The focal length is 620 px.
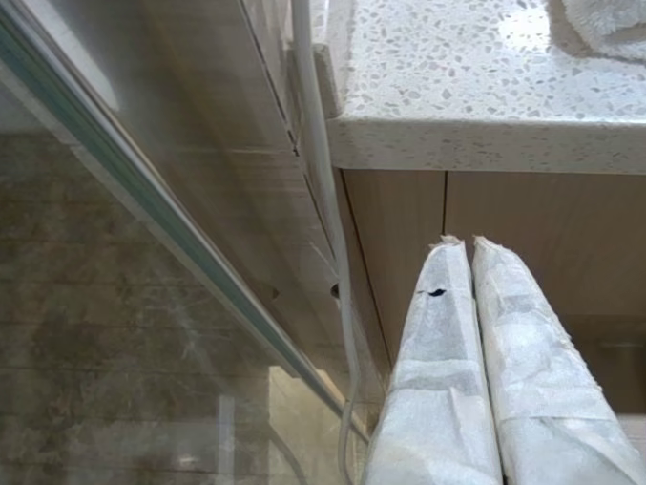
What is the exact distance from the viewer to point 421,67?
26.9 cm

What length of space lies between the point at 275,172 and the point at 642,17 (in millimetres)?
158

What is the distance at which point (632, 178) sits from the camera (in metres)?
0.307

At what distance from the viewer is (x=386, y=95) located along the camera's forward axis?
265 millimetres

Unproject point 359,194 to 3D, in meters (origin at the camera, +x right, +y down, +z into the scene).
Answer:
(0.021, -0.027, 0.353)

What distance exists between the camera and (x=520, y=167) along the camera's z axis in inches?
10.44

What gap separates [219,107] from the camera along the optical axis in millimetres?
221

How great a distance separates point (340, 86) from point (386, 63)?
0.082 ft

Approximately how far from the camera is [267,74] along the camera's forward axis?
8.17 inches

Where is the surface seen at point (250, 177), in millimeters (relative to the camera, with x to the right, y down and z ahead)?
(-29, -26, 264)

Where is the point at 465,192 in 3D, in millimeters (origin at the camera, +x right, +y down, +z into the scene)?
(78, -28, 337)

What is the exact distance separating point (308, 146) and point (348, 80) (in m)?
0.047

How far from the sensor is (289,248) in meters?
0.333

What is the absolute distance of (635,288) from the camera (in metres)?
0.460

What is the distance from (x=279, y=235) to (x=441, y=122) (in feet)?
0.344

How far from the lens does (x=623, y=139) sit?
0.247 m

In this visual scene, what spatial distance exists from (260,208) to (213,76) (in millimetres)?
91
